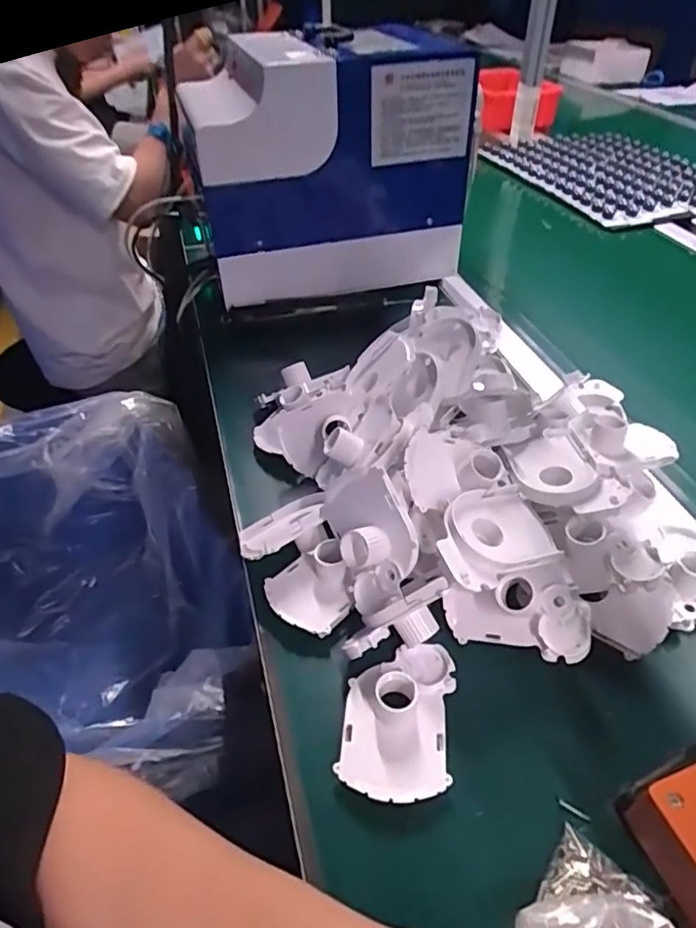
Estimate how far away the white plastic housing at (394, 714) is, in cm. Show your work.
Endpoints: (400, 646), (399, 804)
Actual span ~ 10.3 cm
Span in pixels = sqrt((400 - 399)**2 + (804 - 646)**2) = 158 px
Focal length ~ 580 px
Distance = focal length * actual span / span in pixels = 580 * 10.3 / 158 = 37.8 cm
